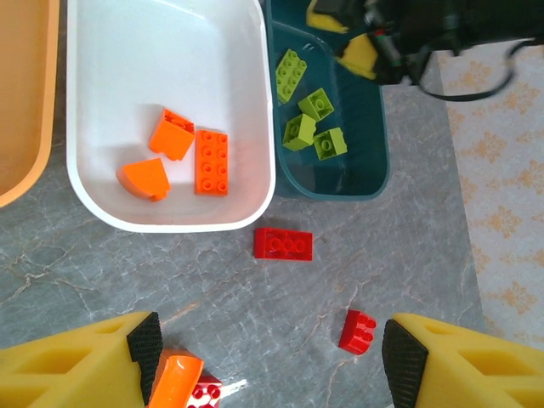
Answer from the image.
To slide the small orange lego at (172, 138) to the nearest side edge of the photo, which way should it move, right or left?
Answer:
left
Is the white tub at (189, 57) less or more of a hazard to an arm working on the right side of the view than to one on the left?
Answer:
less
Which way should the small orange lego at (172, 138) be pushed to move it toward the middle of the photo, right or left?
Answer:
right
